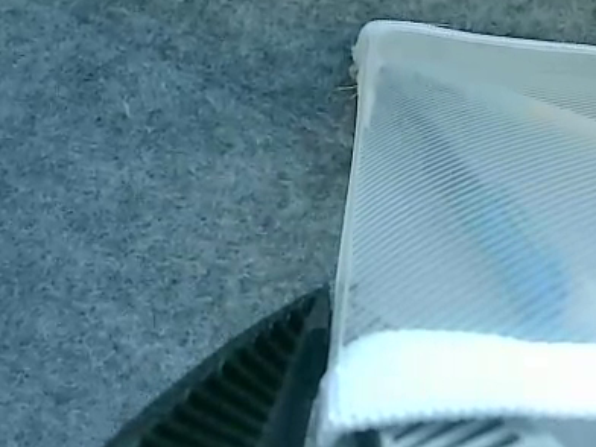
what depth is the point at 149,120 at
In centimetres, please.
27.5
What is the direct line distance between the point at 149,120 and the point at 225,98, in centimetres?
3.1
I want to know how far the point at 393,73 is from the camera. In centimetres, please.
27.1
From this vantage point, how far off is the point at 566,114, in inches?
10.1
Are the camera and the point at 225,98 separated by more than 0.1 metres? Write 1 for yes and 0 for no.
1
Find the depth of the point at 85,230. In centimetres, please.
26.8
